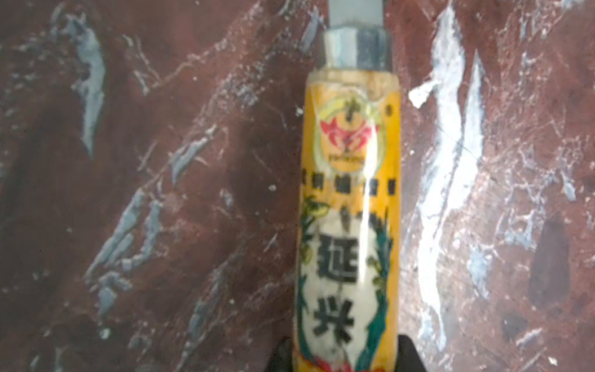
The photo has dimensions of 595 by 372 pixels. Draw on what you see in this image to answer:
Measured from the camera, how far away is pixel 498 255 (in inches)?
4.82

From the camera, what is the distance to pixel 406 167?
11.9 centimetres

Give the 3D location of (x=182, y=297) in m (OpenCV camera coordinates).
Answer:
(-0.034, 0.031, 0.124)

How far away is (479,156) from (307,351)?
0.082 m

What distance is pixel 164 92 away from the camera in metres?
0.116

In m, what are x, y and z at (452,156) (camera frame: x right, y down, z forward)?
(0.051, -0.009, 0.118)

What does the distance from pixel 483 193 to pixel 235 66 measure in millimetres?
88

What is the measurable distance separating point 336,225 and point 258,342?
0.072 metres

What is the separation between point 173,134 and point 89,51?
0.107 ft

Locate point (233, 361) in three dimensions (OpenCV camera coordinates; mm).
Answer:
(-19, 49, 127)

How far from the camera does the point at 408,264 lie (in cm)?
12.3

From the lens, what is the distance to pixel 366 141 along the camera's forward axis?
2.62 inches

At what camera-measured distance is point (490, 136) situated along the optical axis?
0.117 meters

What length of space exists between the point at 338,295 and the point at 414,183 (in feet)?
0.204

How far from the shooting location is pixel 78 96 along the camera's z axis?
0.117m

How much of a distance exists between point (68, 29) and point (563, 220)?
0.165 meters

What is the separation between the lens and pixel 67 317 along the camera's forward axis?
0.125 m

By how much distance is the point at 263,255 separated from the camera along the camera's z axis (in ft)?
0.402
